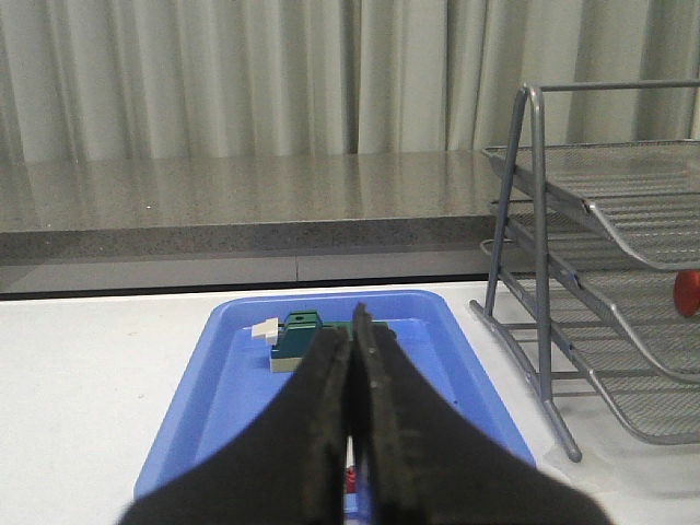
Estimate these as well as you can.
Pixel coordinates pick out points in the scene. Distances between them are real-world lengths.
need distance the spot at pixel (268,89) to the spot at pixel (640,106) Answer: I'd say 0.91 m.
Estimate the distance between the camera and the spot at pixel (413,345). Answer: Looks like 0.57 m.
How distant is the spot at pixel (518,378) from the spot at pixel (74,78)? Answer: About 1.17 m, straight-line.
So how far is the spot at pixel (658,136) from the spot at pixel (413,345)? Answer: Around 1.11 m, point to point.
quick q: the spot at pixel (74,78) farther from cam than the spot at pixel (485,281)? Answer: Yes.
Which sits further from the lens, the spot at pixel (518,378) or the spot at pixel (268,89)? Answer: The spot at pixel (268,89) is farther.
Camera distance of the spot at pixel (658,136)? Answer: 1.35 m.
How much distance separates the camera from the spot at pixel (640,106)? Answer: I'd say 1.33 m.
